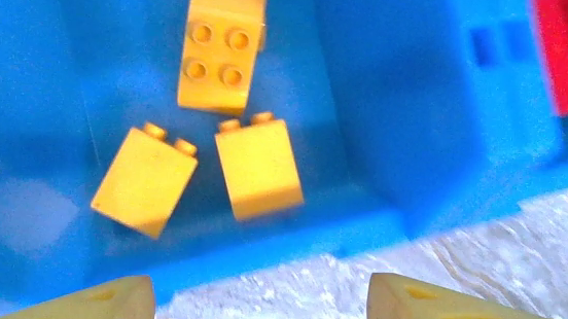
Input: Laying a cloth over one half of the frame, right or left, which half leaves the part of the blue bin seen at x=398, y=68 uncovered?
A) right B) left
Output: B
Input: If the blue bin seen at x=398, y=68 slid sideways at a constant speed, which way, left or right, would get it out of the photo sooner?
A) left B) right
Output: B
